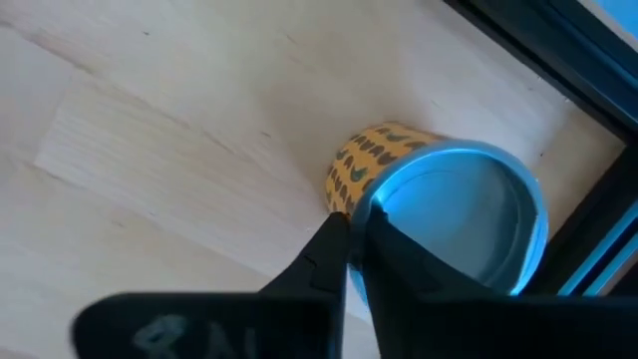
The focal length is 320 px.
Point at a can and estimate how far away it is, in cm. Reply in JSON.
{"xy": [455, 190], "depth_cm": 10.8}
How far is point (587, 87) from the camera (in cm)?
13.4
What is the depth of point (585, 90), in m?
0.136
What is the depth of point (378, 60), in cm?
13.1
